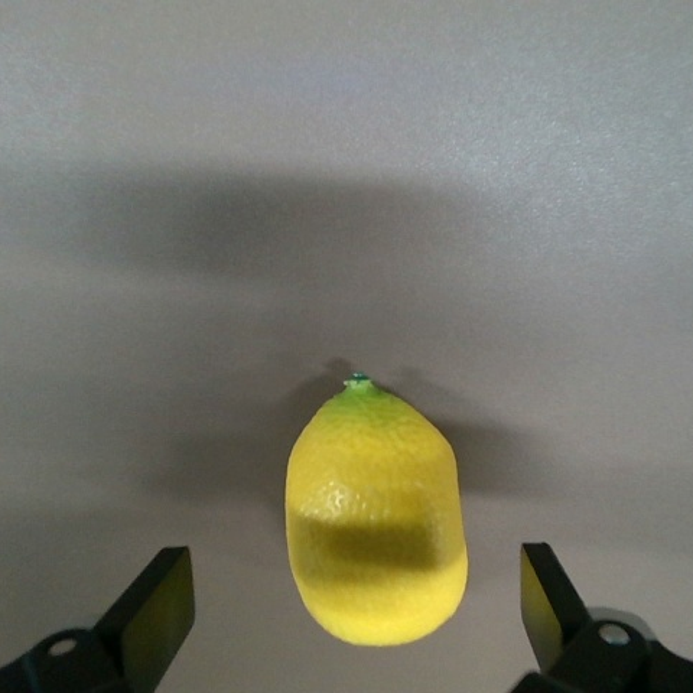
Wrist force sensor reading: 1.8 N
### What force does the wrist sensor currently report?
The wrist force sensor reports 1.8 N.

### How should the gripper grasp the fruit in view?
The gripper should close its jaws gently on opposite sides of the fruit's rounded body, so that it neither slips nor is squeezed too hard.

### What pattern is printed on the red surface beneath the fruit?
The surface beneath the fruit is not red but a plain greyish colour, and no printed pattern is visible on it.

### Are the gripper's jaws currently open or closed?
The gripper's jaws are open.

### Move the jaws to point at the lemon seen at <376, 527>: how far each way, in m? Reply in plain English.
In its own frame, the gripper should go toward the lemon seen at <376, 527> by 0.005 m right and 0.009 m up.

